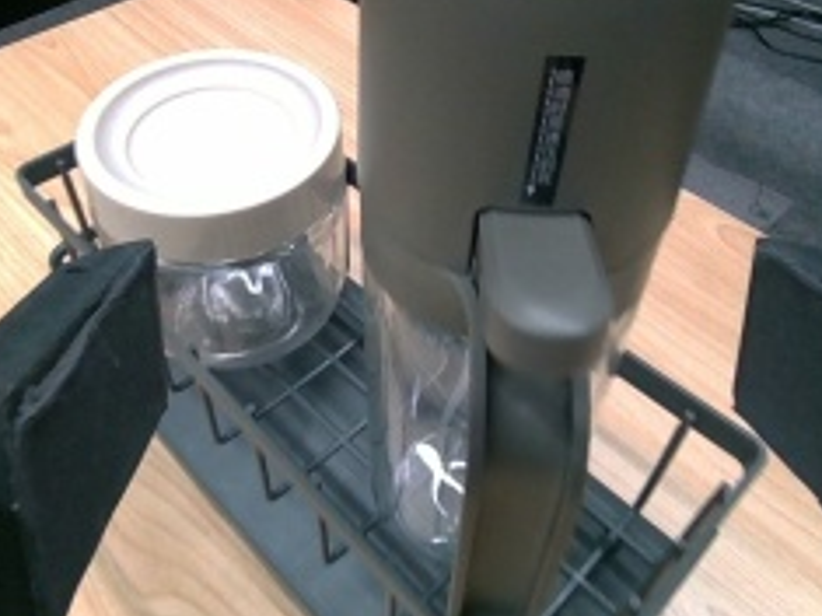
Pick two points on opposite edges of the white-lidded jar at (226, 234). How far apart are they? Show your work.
Real span ≈ 10.4 cm
Endpoints: (191, 52), (252, 361)
Span in the image = sqrt((252 - 191)^2 + (361 - 52)^2) = 315 px
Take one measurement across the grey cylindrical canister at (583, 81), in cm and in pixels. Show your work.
Real span ≈ 5.3 cm
Endpoints: (363, 78), (712, 83)
Span in the image = sqrt((712 - 363)^2 + (83 - 78)^2) = 349 px
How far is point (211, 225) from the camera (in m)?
0.20
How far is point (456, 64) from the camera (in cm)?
10.4
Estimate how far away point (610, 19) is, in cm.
9.6
